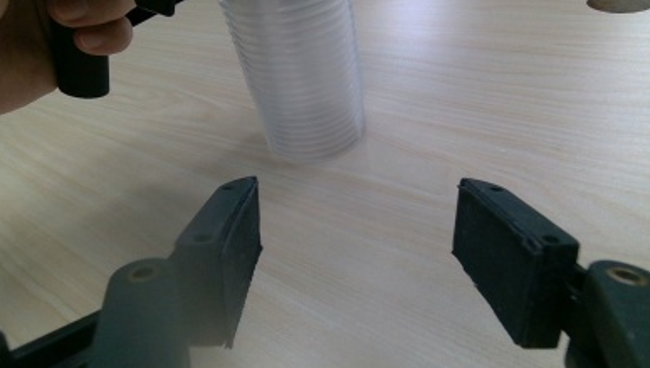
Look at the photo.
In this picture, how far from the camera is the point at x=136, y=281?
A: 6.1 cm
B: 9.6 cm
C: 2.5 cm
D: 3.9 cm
A
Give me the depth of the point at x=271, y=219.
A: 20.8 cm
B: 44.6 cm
A
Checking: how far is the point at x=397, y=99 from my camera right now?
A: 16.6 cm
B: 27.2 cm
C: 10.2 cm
B
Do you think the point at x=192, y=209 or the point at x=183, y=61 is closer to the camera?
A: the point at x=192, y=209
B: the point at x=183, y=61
A
